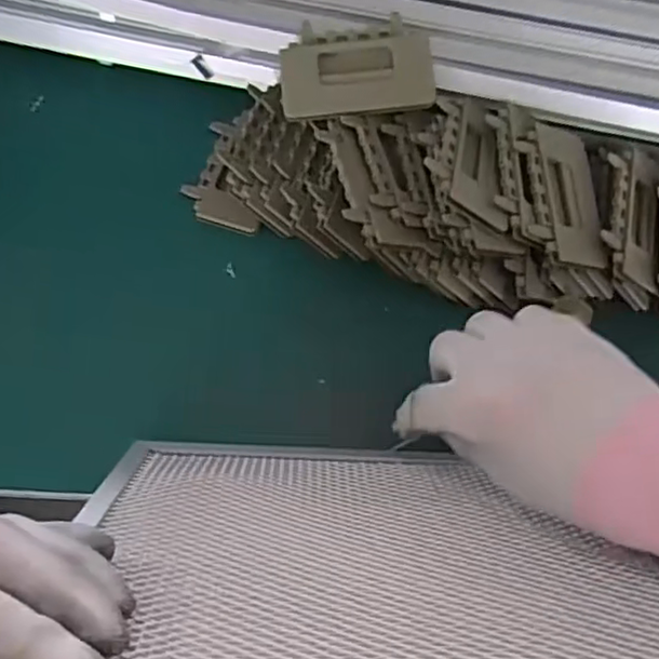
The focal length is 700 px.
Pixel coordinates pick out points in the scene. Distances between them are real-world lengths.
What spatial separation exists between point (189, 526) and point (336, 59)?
0.881ft

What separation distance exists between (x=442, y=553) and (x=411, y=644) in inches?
2.83

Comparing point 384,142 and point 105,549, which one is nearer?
point 105,549

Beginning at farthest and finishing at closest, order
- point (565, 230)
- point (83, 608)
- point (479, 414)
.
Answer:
1. point (565, 230)
2. point (479, 414)
3. point (83, 608)

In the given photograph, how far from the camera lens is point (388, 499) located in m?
0.355

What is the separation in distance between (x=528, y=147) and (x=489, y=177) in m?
0.032

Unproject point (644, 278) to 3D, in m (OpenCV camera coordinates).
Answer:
(0.185, -0.030, 0.415)

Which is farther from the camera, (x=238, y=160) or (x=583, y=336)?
(x=238, y=160)

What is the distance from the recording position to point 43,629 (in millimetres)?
200

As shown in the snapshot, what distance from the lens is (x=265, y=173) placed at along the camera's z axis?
17.10 inches

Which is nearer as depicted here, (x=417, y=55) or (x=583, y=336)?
(x=583, y=336)

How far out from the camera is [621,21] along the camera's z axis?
43.5 cm

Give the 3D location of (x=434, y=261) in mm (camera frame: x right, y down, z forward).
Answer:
(63, -40, 421)

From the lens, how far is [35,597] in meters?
0.215

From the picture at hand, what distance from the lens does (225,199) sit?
46.2 centimetres

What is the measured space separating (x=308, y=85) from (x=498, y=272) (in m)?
0.156

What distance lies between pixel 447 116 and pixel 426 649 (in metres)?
0.289

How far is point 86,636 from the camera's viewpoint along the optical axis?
21.4 cm

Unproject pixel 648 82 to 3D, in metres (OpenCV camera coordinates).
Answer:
(0.197, -0.152, 0.439)

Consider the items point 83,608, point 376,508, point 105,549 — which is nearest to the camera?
point 83,608

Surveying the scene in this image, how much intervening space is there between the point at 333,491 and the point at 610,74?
1.014 feet

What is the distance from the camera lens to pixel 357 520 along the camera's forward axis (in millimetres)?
339

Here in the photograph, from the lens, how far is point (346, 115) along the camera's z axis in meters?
0.408
